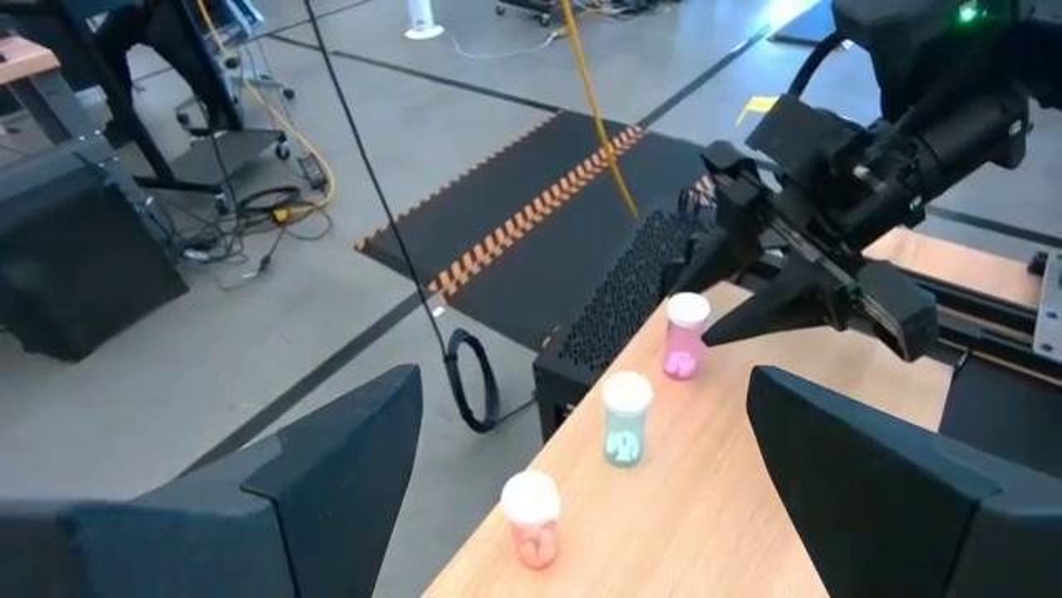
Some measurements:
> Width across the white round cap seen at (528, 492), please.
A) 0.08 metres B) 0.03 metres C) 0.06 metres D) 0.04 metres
B
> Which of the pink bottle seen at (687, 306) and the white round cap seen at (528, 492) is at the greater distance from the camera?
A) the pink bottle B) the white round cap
A
